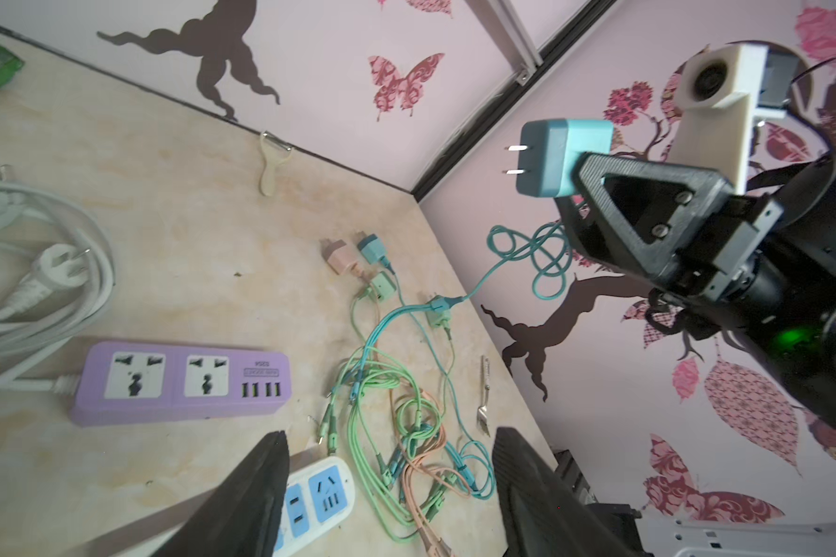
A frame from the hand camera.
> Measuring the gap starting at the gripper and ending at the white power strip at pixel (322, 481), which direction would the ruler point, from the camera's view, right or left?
Left
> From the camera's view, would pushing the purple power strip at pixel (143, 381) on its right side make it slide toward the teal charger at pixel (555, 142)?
No
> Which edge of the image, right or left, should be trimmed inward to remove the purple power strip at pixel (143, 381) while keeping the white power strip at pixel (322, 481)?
Left
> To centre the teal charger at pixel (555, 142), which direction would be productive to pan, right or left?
Right
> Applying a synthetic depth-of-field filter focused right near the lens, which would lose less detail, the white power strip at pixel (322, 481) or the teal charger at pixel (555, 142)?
The teal charger
